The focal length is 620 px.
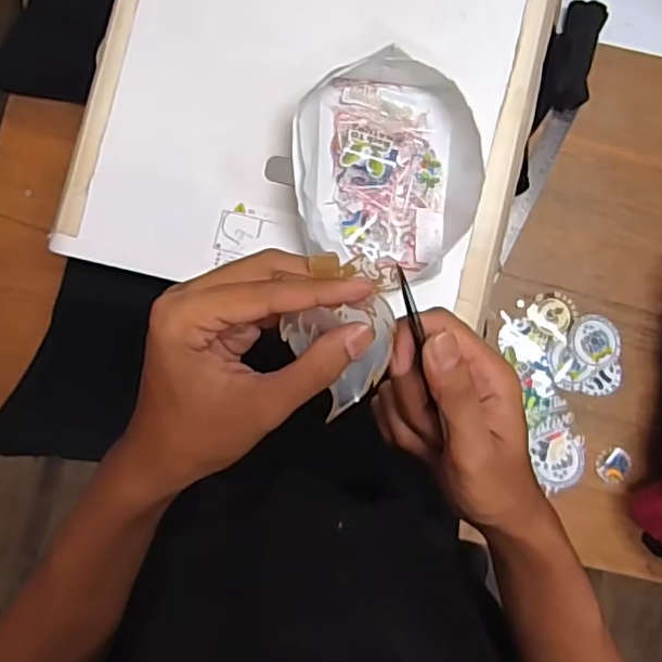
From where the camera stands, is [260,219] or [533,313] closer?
[260,219]

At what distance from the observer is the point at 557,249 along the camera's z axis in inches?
28.52

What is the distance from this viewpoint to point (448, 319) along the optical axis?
0.324m

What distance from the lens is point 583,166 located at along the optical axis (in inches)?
28.93

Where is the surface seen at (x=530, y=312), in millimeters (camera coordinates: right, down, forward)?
(237, -24, 733)

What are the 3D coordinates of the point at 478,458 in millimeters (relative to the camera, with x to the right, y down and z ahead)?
(73, 61, 309)

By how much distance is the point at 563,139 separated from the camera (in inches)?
28.79

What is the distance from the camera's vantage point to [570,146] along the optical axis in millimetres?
734

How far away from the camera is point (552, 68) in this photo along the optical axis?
0.705m

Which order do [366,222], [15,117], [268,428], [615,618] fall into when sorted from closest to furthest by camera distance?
[268,428]
[366,222]
[15,117]
[615,618]

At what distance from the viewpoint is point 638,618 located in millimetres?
1471

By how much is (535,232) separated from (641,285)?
0.468 ft

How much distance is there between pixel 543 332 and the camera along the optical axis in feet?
2.408

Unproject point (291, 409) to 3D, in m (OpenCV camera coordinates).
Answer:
(-0.018, 0.035, 0.294)

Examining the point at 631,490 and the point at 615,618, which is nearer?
the point at 631,490

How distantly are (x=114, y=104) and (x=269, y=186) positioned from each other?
0.163 m

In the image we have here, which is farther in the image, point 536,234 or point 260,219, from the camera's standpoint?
point 536,234

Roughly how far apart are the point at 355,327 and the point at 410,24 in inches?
15.42

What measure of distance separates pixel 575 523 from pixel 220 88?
61.1 centimetres

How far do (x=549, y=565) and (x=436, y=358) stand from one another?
0.141 meters

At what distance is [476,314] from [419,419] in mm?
250

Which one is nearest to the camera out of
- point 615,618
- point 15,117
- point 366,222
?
point 366,222

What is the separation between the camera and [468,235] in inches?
21.61
